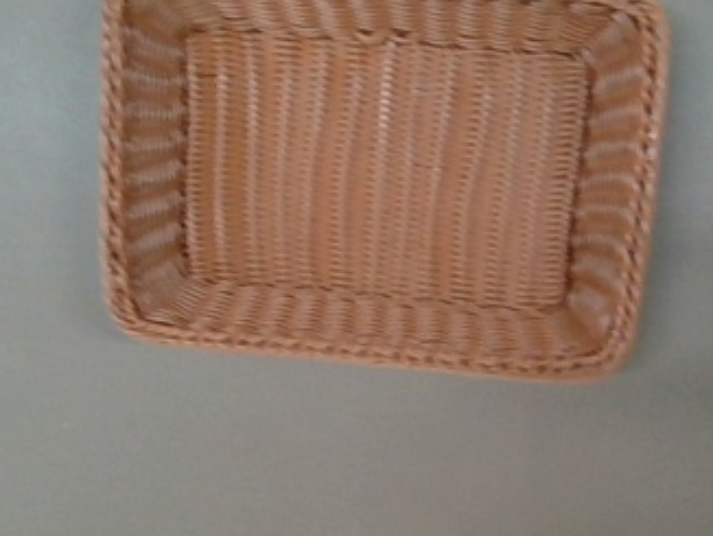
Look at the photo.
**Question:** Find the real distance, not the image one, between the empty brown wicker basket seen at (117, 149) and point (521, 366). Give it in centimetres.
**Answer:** Approx. 29.1 centimetres.

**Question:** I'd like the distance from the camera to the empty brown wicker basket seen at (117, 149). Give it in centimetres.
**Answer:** Approx. 55.1 centimetres.

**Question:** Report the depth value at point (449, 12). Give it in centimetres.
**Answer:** Approx. 54.2 centimetres.

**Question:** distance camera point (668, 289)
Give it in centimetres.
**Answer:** Approx. 58.4 centimetres.

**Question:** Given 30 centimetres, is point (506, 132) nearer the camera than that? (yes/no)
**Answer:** No.

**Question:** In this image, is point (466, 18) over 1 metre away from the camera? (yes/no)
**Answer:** No.

